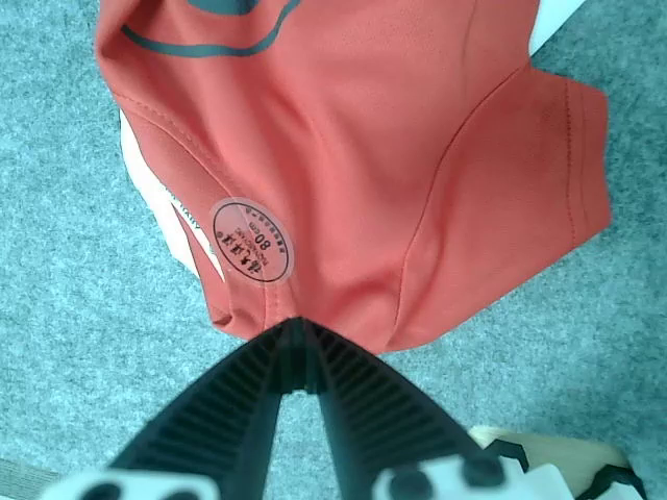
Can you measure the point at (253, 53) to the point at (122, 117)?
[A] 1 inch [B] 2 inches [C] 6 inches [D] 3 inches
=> [D]
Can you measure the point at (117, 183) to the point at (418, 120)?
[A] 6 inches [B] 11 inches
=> [A]
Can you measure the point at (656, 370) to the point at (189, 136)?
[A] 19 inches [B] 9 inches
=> [B]
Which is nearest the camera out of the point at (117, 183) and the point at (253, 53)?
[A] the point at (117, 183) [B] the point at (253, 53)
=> [B]
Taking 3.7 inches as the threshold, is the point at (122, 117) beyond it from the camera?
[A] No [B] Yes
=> [B]
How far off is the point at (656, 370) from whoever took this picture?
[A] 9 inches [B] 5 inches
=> [A]
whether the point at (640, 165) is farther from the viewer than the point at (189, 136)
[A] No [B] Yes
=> [B]
